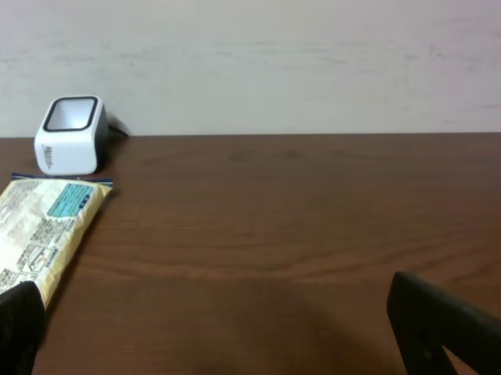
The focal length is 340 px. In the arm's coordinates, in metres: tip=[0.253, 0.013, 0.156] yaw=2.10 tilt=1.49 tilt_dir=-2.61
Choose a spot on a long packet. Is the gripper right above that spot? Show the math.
Long packet: pixel (22, 248)
Going straight down, the gripper lands: below the image
Gap right in the image ≈ -0.185 m
Gap up in the image ≈ 0.185 m
Image right, in the arm's axes = (cos(yaw), sin(yaw)) = (cos(2.10), sin(2.10)) = (-0.505, 0.863)
Image up, in the arm's axes = (-sin(yaw), cos(yaw)) = (-0.863, -0.505)
Move = gap right × image right + gap up × image up = -0.185 × (-0.505, 0.863) + 0.185 × (-0.863, -0.505) = (-0.066, -0.253) m
Target = tip + move = (0.253, 0.013) + (-0.066, -0.253) = (0.187, -0.240) m
Distance to move = √((-0.066)² + (-0.253)²) = 0.261 m
Lined up (within 0.02 m)? 0.261 ≥ 0.02, so no
